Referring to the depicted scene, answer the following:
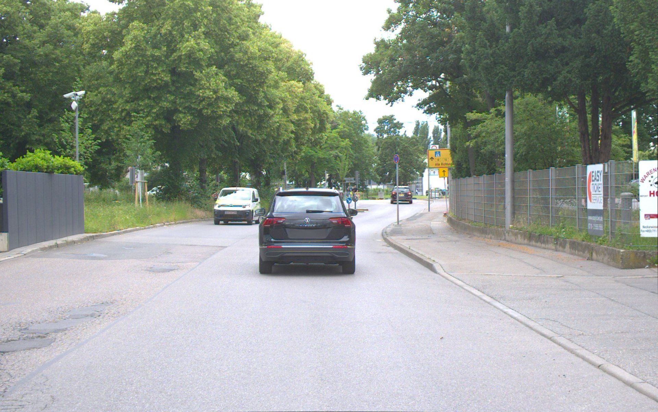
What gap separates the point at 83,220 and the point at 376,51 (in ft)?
44.1

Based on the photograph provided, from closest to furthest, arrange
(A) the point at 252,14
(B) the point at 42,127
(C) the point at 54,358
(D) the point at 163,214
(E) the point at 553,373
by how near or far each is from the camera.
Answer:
(E) the point at 553,373 < (C) the point at 54,358 < (D) the point at 163,214 < (B) the point at 42,127 < (A) the point at 252,14

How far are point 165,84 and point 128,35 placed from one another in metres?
4.50

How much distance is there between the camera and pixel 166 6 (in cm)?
6194

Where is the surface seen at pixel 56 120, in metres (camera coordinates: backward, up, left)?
(-62.76, 4.31, 14.46)

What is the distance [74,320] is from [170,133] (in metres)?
51.2

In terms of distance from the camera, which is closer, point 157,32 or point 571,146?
point 571,146

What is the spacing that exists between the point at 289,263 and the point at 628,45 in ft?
34.2

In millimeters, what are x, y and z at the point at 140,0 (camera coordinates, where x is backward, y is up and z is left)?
(-63270, 10741, 10046)

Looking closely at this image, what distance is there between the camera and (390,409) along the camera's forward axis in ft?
27.2

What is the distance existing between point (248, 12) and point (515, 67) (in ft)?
127

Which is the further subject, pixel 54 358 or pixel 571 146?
pixel 571 146

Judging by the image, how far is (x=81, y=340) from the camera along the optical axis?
1225cm

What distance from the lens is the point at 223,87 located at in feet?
195

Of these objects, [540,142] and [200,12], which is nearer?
[540,142]

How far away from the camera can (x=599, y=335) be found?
1248 centimetres

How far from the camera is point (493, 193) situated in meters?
35.7

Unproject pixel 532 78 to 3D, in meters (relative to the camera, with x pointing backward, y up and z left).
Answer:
(-27.84, 2.89, -4.87)

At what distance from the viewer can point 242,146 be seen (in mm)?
76950

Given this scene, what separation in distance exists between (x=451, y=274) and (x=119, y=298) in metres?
7.16

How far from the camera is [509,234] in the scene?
31.4 metres

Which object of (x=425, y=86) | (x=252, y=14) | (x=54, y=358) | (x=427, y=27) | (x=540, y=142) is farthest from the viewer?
(x=252, y=14)

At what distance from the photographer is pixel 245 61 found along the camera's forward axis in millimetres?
62463
